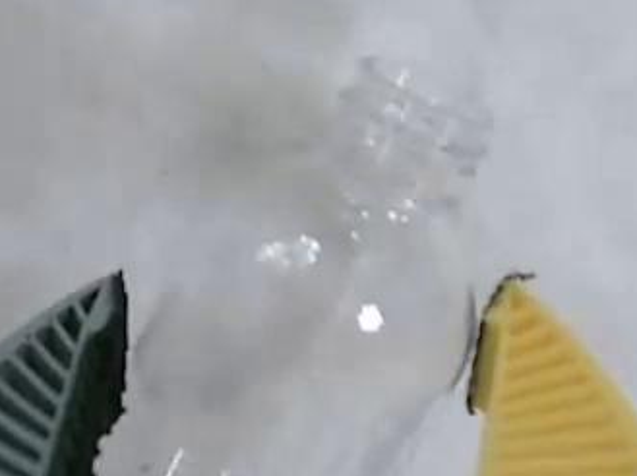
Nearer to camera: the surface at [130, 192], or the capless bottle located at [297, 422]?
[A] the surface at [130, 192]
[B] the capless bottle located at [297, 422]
A

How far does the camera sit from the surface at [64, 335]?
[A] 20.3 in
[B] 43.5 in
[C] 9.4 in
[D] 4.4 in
D

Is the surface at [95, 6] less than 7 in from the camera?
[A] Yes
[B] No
A

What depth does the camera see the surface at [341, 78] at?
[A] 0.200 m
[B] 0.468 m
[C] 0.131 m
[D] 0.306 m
C

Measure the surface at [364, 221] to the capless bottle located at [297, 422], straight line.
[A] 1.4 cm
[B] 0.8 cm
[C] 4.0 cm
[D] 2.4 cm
C

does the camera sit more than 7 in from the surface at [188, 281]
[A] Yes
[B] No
B

